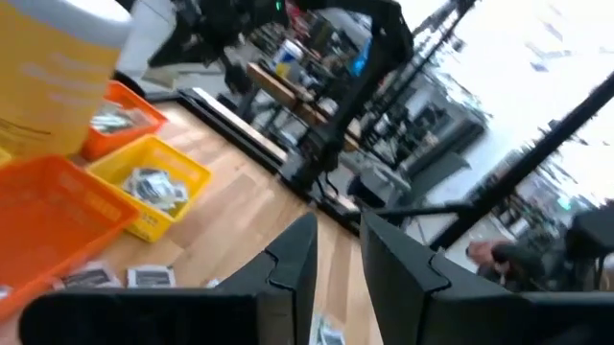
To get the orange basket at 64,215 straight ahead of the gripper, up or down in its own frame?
down
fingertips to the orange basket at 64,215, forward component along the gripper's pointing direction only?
about 0.207 m
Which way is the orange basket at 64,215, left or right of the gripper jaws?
left
